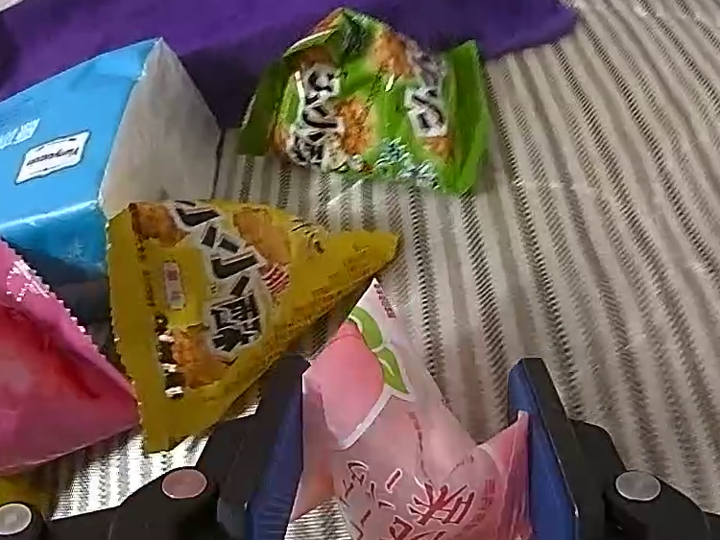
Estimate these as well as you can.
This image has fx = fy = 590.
How much jaw opening does the green packet seen at <353, 100> require? A rough figure will do. 5cm
How far off is the yellow packet seen at <215, 287> from whoever took this picture? A rough figure will do. 13cm
What's the span of the green packet seen at <353, 100> along its longest direction? A rough figure will do. 8cm
Who is nearer to the camera, the pink peach packet seen at <434, 503> or the green packet seen at <353, 100>? the pink peach packet
